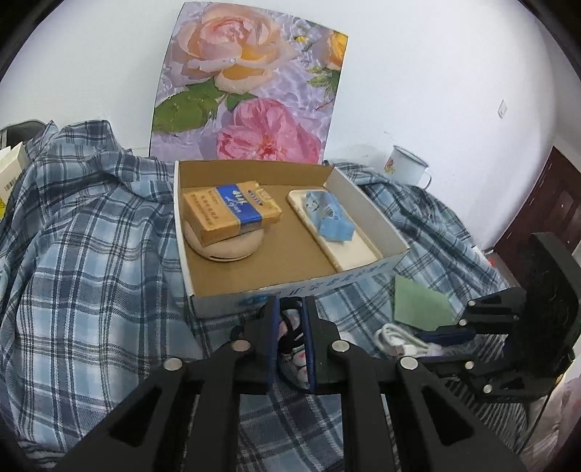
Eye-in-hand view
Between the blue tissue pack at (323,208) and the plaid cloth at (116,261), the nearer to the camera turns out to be the plaid cloth.
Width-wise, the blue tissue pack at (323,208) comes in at 4 centimetres.
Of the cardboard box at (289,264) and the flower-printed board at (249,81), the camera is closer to the cardboard box.
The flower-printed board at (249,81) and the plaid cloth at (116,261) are 31 centimetres apart.
